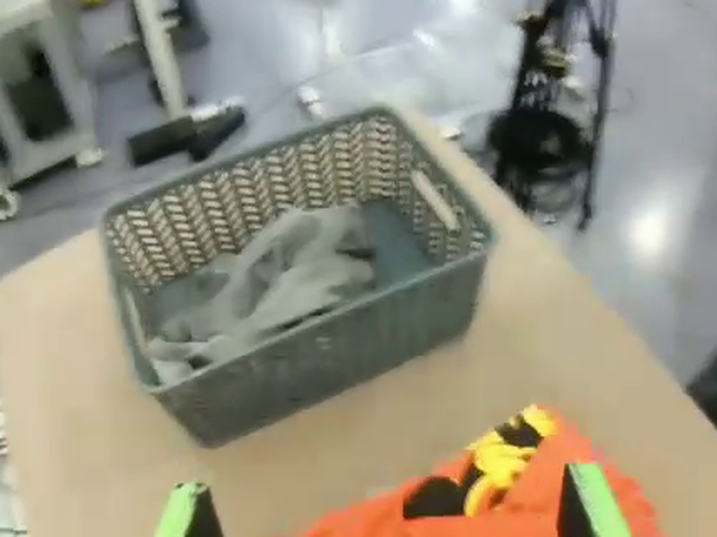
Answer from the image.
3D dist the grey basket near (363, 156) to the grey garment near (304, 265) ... 6 inches
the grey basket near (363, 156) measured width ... 12 inches
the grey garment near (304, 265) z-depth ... 21 inches
